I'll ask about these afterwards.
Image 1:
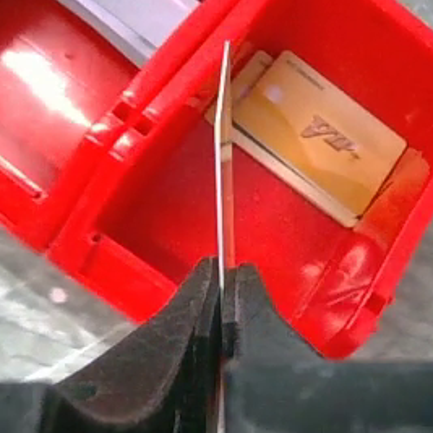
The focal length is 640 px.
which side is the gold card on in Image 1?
Right.
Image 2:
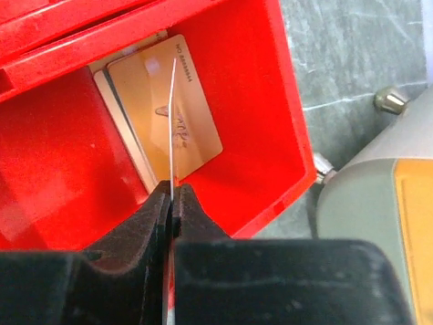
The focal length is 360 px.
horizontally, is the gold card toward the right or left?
Left.
